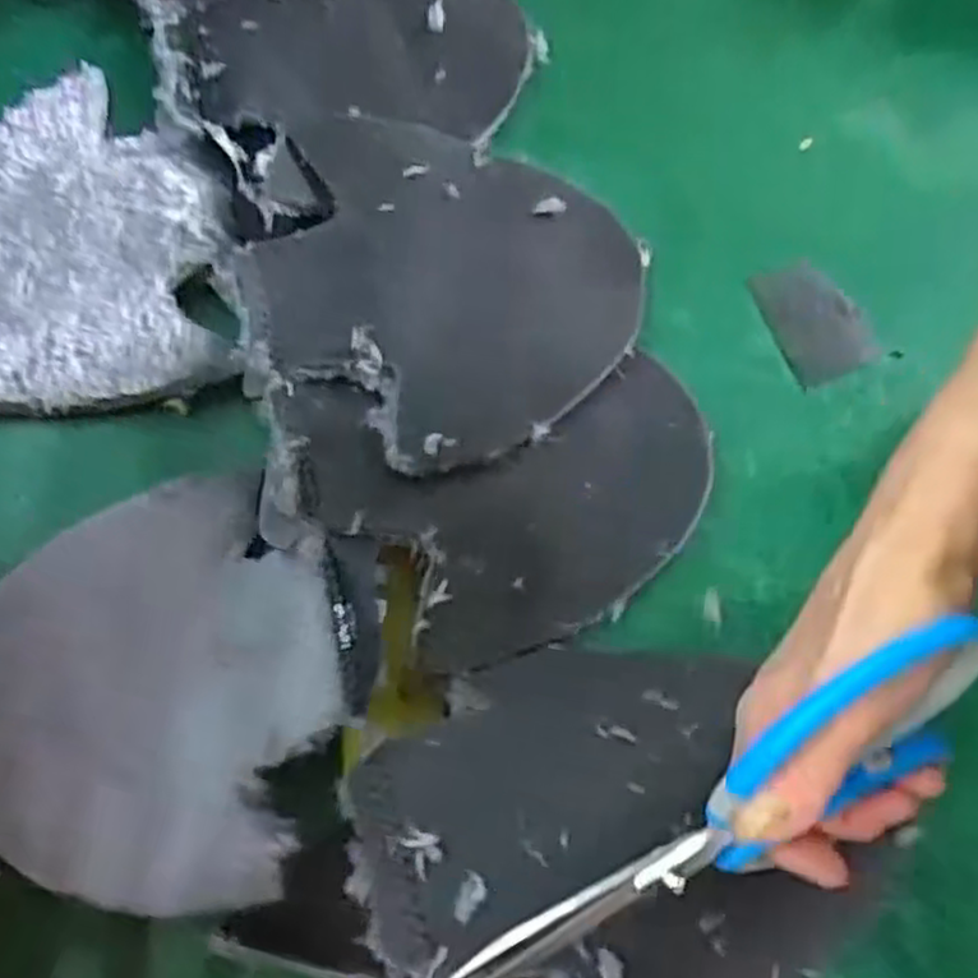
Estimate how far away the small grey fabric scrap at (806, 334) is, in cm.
49.0
